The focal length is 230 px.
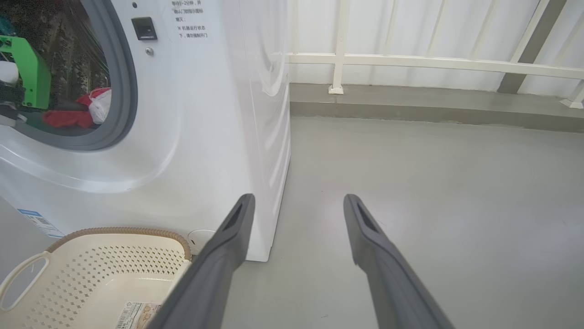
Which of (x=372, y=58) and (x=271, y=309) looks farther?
(x=372, y=58)

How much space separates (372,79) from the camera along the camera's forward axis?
111.2 cm

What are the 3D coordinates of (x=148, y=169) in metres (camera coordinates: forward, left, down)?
(0.349, 0.223, 0.012)

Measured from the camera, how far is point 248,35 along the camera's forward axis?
253mm

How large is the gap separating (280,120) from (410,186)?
0.451m

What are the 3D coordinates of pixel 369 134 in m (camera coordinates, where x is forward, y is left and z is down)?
(0.901, -0.323, -0.113)

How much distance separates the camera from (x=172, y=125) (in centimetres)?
29.1

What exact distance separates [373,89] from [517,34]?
0.624 metres

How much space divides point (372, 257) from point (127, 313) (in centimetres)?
56.2

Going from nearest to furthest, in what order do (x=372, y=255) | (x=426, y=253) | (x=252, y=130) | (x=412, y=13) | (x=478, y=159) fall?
(x=372, y=255)
(x=252, y=130)
(x=426, y=253)
(x=478, y=159)
(x=412, y=13)

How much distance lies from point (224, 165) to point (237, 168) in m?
0.019

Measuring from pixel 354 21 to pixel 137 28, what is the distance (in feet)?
3.088

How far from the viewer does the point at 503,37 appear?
2.932 feet

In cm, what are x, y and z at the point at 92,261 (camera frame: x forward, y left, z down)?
(43.7, 40.3, 20.3)

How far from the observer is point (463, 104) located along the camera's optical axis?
37.91 inches

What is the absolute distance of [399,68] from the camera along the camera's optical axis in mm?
1066

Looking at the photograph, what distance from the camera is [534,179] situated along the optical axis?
649 mm

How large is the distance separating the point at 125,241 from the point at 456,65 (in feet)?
4.204

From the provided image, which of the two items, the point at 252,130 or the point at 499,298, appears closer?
the point at 252,130

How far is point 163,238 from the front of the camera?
0.406m

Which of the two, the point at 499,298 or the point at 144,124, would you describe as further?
the point at 499,298

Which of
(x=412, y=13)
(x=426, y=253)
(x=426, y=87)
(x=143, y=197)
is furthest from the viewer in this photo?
(x=426, y=87)

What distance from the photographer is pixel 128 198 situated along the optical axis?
14.93 inches
